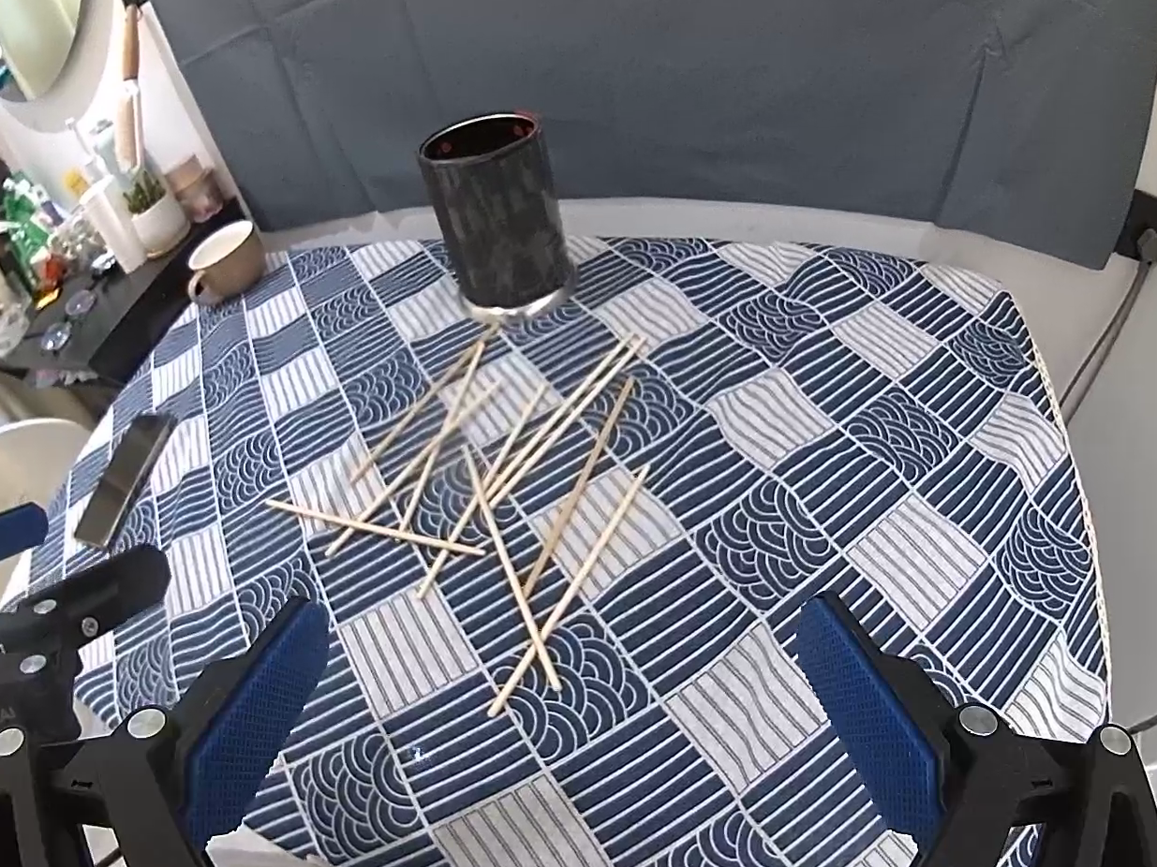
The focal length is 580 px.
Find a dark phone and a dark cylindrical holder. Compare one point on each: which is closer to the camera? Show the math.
Dark phone: at (144, 438), depth ~ 49.6 cm
Dark cylindrical holder: at (488, 172), depth ~ 40.1 cm
Comparison: 40.1 < 49.6
Closer to the camera: dark cylindrical holder
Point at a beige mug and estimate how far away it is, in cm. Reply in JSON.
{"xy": [228, 261], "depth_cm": 60.6}
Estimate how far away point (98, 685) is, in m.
0.332
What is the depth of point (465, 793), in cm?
27.1
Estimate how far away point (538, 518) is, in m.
0.379
